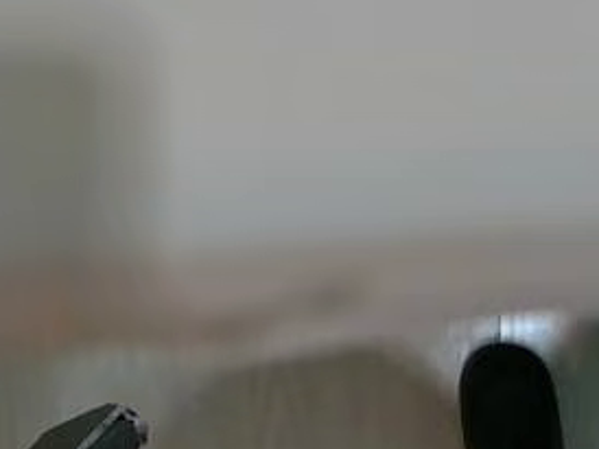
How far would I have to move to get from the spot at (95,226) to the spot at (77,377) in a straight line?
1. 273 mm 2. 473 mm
2
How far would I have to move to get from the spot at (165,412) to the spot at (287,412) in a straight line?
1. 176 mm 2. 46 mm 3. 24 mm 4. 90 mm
4
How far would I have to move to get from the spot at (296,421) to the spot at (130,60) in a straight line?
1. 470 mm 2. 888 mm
1
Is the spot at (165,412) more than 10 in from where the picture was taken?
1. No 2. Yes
2
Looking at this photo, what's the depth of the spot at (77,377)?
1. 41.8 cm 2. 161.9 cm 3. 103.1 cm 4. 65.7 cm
4
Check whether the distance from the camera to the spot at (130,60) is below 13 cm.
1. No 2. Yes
1
